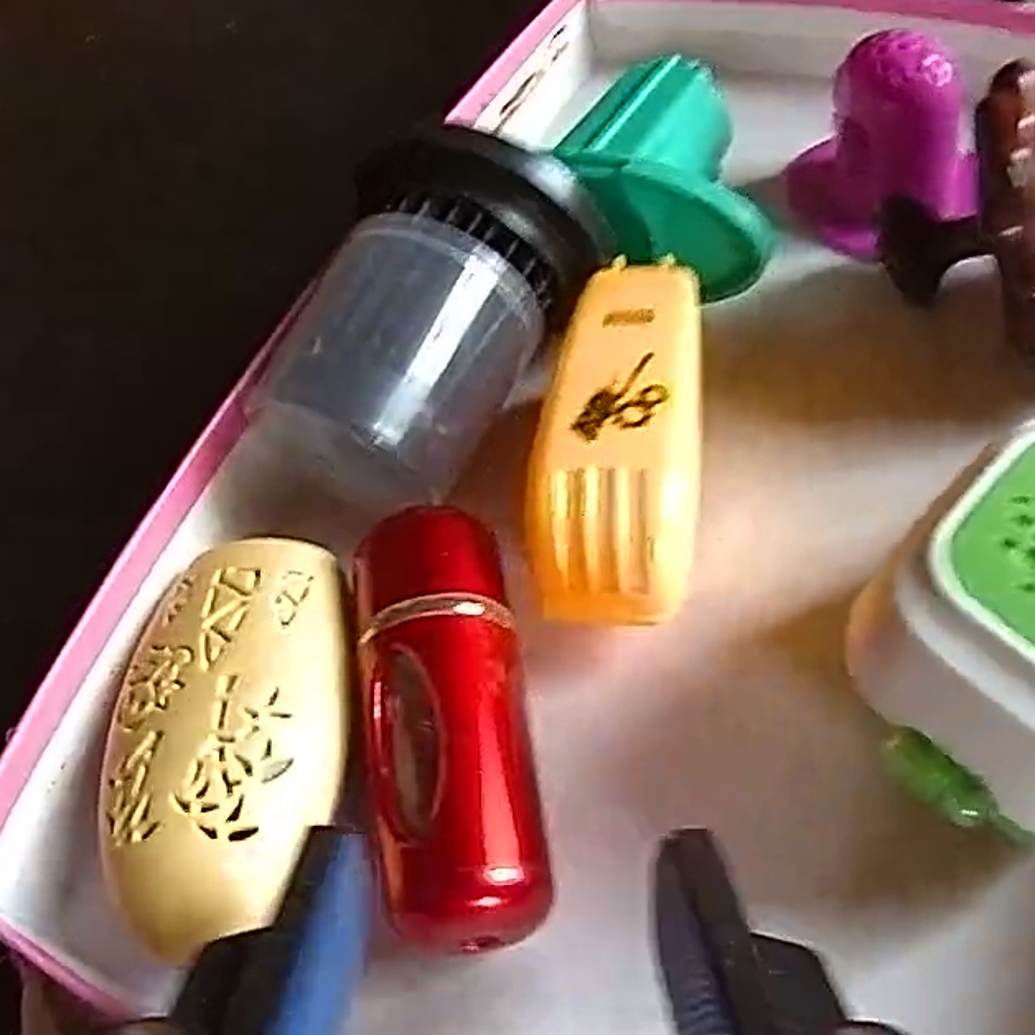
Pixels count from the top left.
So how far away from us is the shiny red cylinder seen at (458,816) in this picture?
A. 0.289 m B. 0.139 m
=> B
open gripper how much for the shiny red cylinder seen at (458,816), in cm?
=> 2.5 cm
